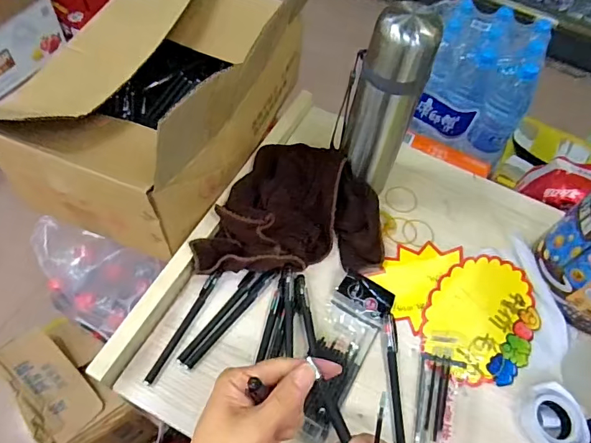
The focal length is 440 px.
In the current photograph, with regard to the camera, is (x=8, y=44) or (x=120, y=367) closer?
(x=120, y=367)

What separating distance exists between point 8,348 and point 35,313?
0.450 metres

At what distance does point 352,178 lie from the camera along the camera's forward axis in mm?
525

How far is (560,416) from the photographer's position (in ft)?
1.448

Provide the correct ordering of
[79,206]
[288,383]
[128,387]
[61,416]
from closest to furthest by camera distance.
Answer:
[288,383], [128,387], [79,206], [61,416]

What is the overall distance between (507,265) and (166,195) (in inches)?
15.51

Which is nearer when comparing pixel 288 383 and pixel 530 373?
pixel 288 383

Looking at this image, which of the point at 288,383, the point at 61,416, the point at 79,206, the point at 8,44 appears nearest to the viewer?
the point at 288,383

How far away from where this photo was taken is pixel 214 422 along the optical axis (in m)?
0.305

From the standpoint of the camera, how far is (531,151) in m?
1.058

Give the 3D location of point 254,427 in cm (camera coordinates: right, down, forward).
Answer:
(-2.7, 13.8, 29.7)

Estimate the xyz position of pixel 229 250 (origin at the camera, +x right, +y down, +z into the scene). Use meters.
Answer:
(-0.073, 0.032, 0.492)

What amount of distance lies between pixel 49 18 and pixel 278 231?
1142 mm

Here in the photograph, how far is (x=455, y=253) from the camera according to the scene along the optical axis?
0.532 metres

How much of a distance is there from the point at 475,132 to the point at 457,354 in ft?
2.164

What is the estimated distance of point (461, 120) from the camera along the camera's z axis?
38.38 inches

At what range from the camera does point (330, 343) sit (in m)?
0.469

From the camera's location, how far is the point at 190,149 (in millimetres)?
423

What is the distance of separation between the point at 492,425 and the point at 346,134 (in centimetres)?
33.7

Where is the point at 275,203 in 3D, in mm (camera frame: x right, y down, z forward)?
(-22, -21, 498)

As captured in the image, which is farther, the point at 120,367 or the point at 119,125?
the point at 119,125

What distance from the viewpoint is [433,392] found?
0.450 meters

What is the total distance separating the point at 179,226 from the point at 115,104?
183 mm
